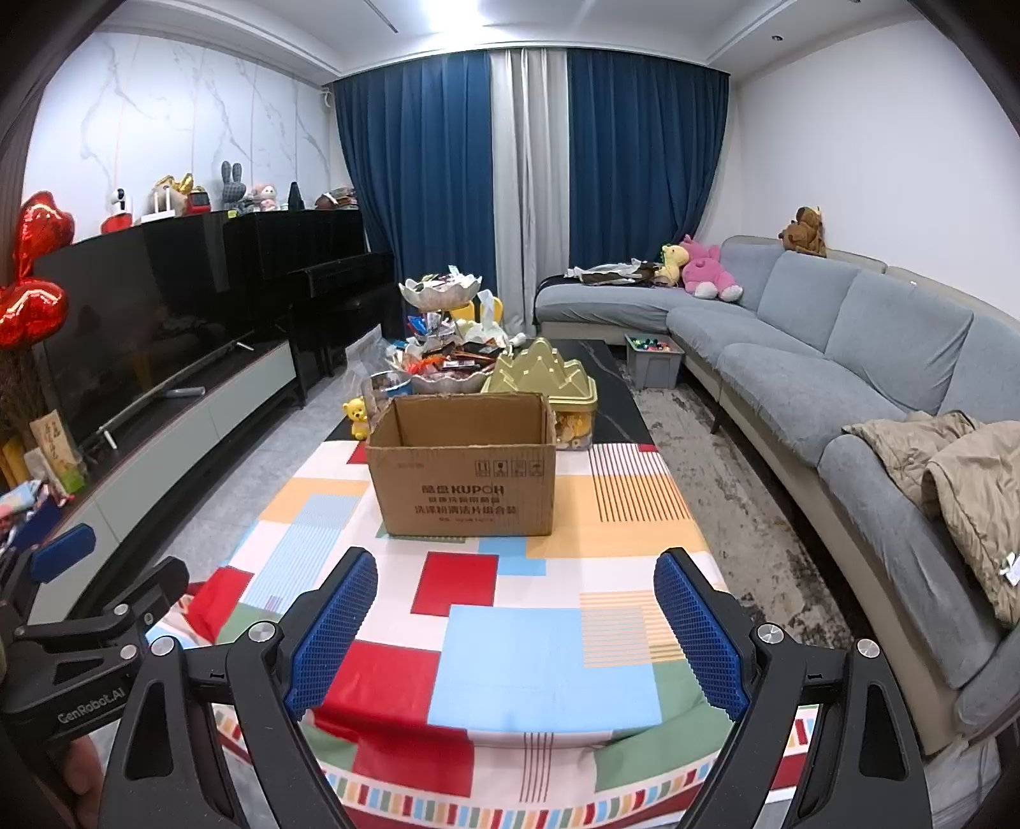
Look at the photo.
1. width of the open cardboard box? Answer in a sentence.
It's about 231 mm across.
2. At what distance from the camera does the grey bin appear? Answer in a sentence.
It's roughly 1882 mm from the lens.
3. Find the distance between the checked tablecloth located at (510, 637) and the camera. Answer in a sentence.
It's 394 mm away.
4. which one closer to camera, the open cardboard box or the gold mountain-shaped tin? Answer in a sentence.
Pretty sure it's the open cardboard box.
